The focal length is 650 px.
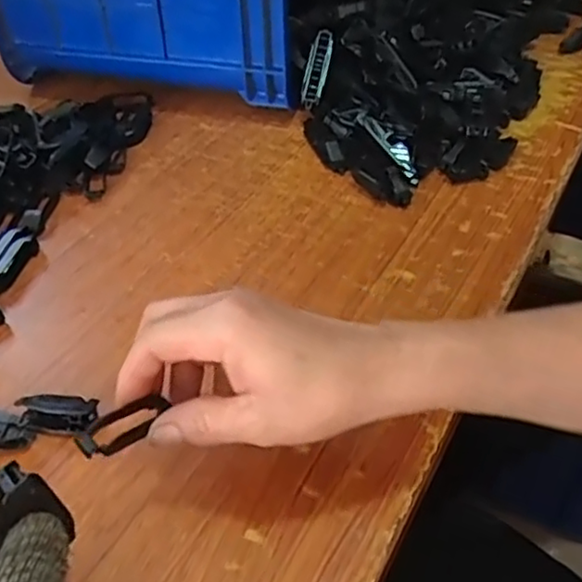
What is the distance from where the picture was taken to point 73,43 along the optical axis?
622mm

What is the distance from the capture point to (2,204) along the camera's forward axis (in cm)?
52.2

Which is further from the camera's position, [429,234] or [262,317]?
[429,234]

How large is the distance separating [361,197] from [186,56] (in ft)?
0.734

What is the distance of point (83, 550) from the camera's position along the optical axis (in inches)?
13.48

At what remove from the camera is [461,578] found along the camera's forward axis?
0.548m

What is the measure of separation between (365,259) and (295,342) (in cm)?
19.9

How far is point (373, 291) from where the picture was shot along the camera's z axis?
18.31 inches

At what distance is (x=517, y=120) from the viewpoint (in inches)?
24.15

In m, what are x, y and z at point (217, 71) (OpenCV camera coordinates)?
(-0.070, -0.208, 0.602)

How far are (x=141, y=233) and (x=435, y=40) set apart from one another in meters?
0.334

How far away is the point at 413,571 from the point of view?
55.6 cm

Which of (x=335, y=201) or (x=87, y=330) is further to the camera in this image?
(x=335, y=201)

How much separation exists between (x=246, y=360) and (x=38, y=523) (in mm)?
109

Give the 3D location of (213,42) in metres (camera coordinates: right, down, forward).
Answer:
(-0.071, -0.230, 0.583)

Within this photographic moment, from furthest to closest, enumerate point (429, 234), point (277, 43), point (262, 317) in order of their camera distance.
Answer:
point (277, 43) → point (429, 234) → point (262, 317)

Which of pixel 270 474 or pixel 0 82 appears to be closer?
pixel 270 474

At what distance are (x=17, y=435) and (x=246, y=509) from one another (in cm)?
14.0

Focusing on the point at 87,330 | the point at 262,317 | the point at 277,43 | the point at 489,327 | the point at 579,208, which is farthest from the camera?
the point at 579,208

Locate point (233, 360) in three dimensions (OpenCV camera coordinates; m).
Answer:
(-0.027, 0.032, 0.307)

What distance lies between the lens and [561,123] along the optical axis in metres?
0.607

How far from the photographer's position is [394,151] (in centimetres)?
54.7

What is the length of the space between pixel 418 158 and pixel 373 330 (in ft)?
0.915
